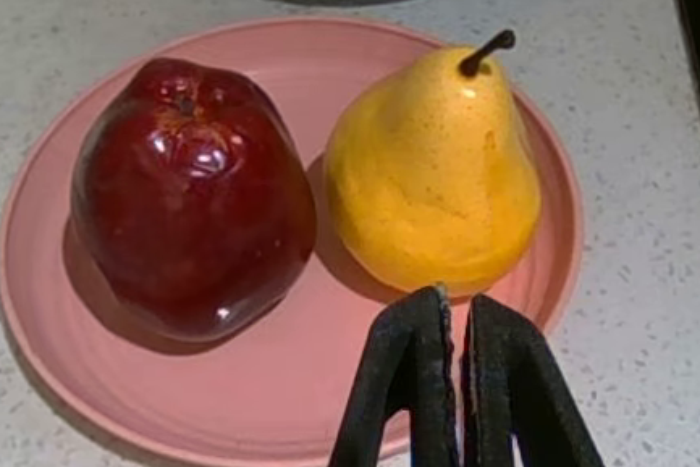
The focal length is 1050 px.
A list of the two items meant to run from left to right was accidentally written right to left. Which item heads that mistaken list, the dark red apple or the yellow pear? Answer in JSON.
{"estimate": "the yellow pear"}
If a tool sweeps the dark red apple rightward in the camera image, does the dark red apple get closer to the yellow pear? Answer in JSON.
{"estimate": "yes"}
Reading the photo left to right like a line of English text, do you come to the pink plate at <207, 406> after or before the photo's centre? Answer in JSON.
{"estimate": "before"}
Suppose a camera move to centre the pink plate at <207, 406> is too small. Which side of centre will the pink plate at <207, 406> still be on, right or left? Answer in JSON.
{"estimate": "left"}
